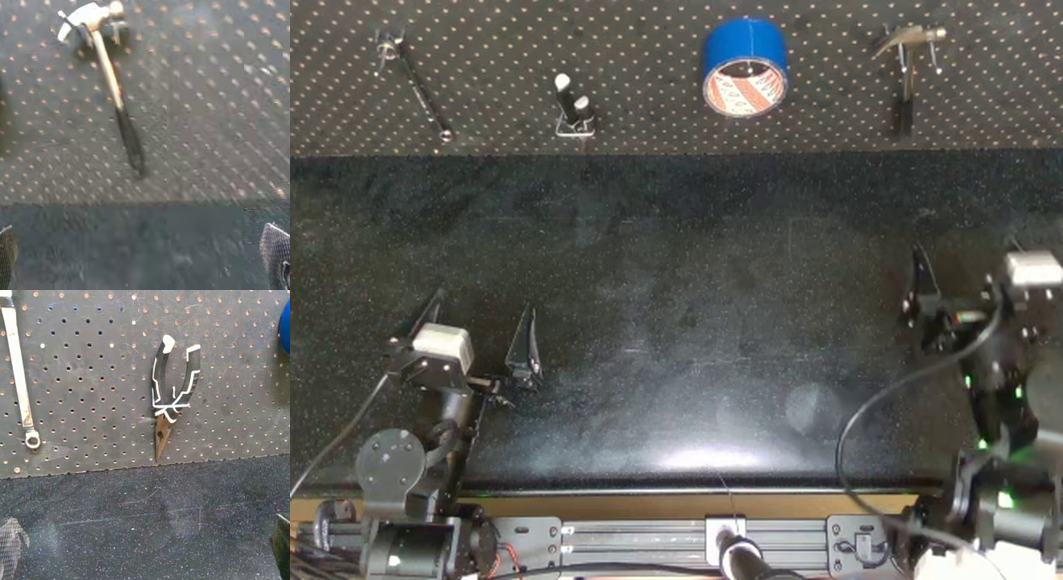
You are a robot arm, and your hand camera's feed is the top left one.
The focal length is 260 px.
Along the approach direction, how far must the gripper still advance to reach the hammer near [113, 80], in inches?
8.2 in or so.

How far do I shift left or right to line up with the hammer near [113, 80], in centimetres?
That's 3.2 cm to the left.

